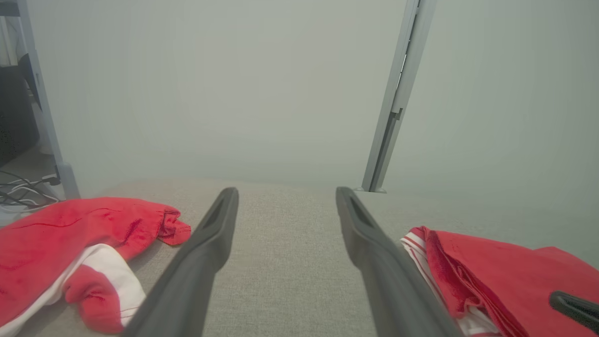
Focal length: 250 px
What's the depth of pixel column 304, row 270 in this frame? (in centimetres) 27.1 cm
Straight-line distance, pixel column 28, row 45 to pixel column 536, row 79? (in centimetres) 136.9 cm
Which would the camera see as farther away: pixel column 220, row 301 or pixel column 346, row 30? Pixel column 346, row 30
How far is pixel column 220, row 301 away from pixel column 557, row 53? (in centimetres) 98.7 cm
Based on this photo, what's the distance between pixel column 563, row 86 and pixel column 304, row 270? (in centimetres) 92.1 cm
